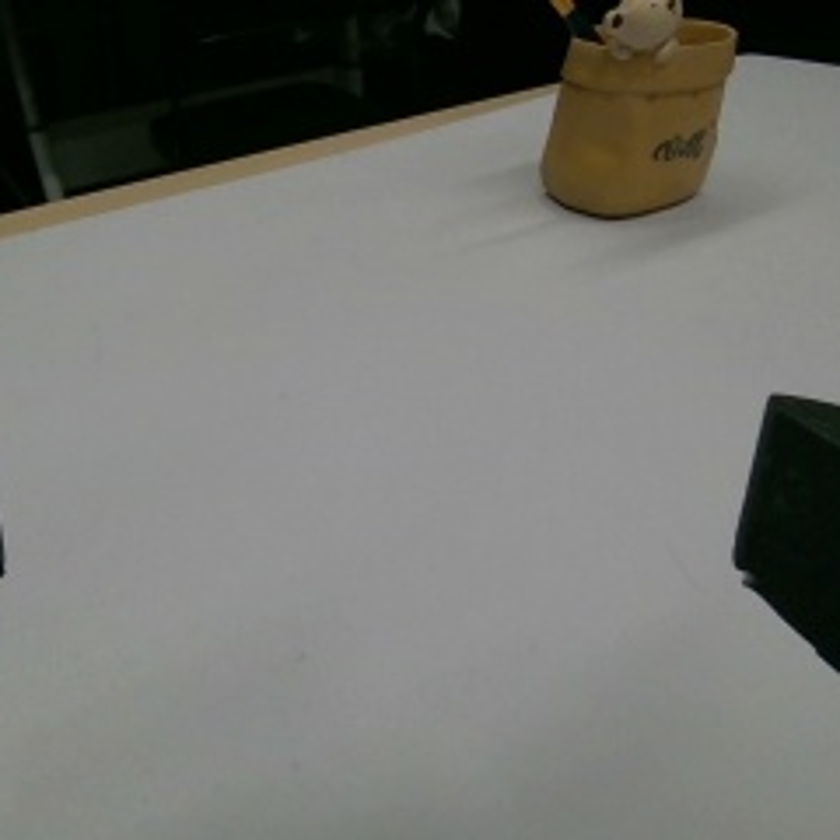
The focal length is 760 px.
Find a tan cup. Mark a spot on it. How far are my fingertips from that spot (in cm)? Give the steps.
Where the fingertips would meet: at (380, 470), depth ≈ 11.4 cm
Tan cup: at (631, 138), depth ≈ 35.7 cm
Forward = object depth − fingertip depth = 35.7 − 11.4 = 24.3 cm
Right of the fingertips ≈ 14.0 cm
Down from the fingertips ≈ -14.1 cm
Total distance = √(forward² + right² + down²) = √(24.3² + 14.0² + (-14.1)²) = 31.4 cm
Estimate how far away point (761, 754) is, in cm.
15.9
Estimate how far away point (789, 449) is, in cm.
8.7
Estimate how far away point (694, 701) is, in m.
0.170
